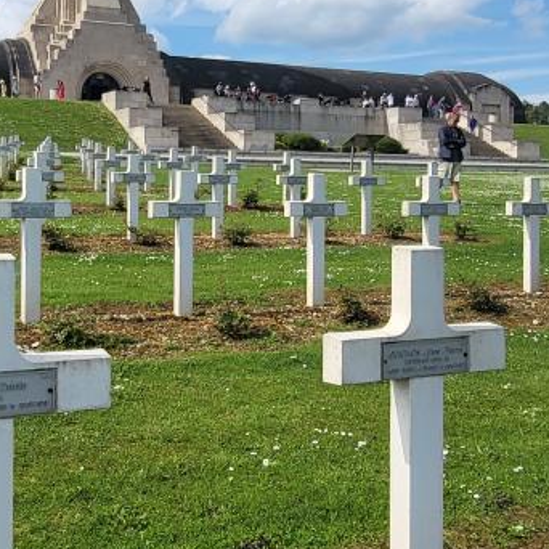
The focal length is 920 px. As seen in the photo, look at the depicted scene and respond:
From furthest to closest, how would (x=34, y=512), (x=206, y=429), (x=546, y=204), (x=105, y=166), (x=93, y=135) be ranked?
(x=93, y=135)
(x=105, y=166)
(x=546, y=204)
(x=206, y=429)
(x=34, y=512)

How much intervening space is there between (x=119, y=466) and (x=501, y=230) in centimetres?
1028

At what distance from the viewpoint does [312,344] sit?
694 cm

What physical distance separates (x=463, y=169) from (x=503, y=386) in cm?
2641

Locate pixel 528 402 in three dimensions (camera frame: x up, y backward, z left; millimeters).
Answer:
(-762, -5832, -1539)

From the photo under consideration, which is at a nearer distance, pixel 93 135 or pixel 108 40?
pixel 93 135

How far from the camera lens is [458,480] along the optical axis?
14.9ft

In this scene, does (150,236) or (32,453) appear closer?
(32,453)

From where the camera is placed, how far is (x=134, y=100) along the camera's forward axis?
124 ft

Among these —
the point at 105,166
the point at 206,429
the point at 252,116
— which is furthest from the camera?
the point at 252,116

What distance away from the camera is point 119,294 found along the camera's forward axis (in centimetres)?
840

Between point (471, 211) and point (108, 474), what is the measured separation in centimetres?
1235

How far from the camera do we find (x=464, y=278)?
10.0m

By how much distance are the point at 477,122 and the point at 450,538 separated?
4188cm

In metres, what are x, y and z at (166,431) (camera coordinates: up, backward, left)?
(-0.82, -4.93, 0.58)

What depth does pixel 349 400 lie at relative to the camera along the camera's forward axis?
568 centimetres

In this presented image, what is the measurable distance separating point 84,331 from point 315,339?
1.77 metres

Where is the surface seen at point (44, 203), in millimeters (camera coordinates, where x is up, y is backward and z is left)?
(590, -7484, 1913)

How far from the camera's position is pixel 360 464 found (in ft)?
15.3

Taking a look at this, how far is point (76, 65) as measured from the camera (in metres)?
47.2

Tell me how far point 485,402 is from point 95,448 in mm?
2445

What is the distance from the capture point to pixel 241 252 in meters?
10.9
